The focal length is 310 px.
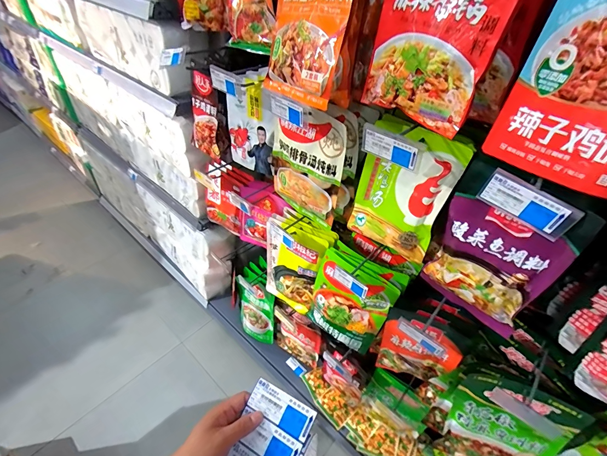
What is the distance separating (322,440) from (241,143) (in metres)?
1.145

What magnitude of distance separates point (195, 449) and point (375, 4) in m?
0.683

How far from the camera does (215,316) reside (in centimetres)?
141.2

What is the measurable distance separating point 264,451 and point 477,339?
0.542 m

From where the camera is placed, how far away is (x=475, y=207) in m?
0.503

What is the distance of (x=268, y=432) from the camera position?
1.313 feet

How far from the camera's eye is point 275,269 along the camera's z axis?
3.037ft

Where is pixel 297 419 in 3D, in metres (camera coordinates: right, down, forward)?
(-0.008, 0.243, 0.399)

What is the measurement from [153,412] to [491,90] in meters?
1.481

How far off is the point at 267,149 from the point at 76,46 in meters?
0.832

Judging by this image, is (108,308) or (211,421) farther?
(108,308)

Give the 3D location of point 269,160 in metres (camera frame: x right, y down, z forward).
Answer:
(-0.087, -0.174, 0.813)

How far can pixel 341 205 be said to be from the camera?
0.726 meters

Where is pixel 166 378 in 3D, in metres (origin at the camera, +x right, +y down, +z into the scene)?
(-0.564, 0.621, 1.294)

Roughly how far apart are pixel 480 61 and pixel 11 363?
214.9 cm

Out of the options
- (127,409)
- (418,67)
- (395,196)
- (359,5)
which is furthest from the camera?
(127,409)

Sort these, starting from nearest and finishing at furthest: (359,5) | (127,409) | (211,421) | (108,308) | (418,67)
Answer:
(211,421) → (418,67) → (359,5) → (127,409) → (108,308)

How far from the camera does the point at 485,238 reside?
1.660 feet

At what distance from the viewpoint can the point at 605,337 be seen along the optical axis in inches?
17.08

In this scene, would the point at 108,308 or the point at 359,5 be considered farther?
the point at 108,308

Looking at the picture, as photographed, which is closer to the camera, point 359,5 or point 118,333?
point 359,5

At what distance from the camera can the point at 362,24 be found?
50.7 centimetres

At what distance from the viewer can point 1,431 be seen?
3.554ft
